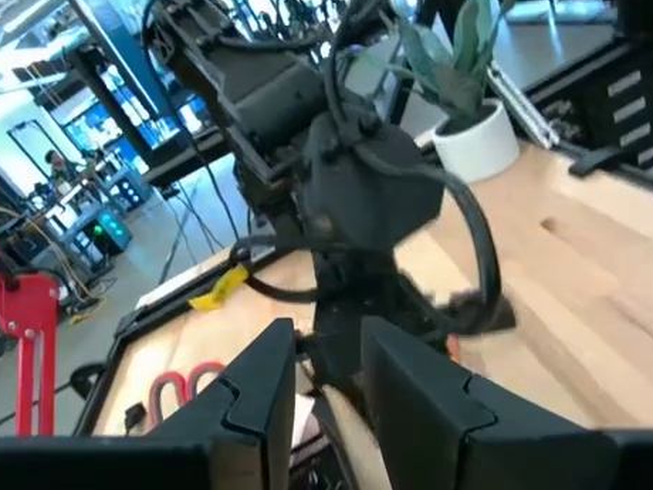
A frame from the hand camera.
Which of the spot at pixel (473, 46) and the spot at pixel (101, 298) is at the front, depth-wise?
1: the spot at pixel (473, 46)
2: the spot at pixel (101, 298)
Answer: 1
Can you estimate how far the spot at pixel (256, 46) is from the spot at pixel (457, 303)?
1: 0.234 metres
2: 0.512 metres
Answer: 1
For this image, is the camera closer to the spot at pixel (56, 296) or not, when compared with the spot at pixel (317, 179)?
1: No
2: Yes
Answer: 1
In this picture, how far from the camera is the spot at pixel (457, 303)?
1: 0.183 metres
2: 0.890 metres
3: 0.526 metres
4: 0.310 metres
Answer: 4
How much distance separates the camera from the spot at pixel (134, 384)?
1: 1.130 metres
2: 0.654 metres
Answer: 2
Tell me the distance between the camera and the spot at pixel (256, 46).
1: 0.197 metres
2: 0.587 metres
3: 1.014 metres
4: 0.341 metres
Answer: 4
I want to know how far the spot at pixel (56, 296) is from the spot at pixel (101, 298).
1: 6.629 metres
2: 11.159 metres
3: 18.784 metres
4: 3.938 metres
Answer: 4
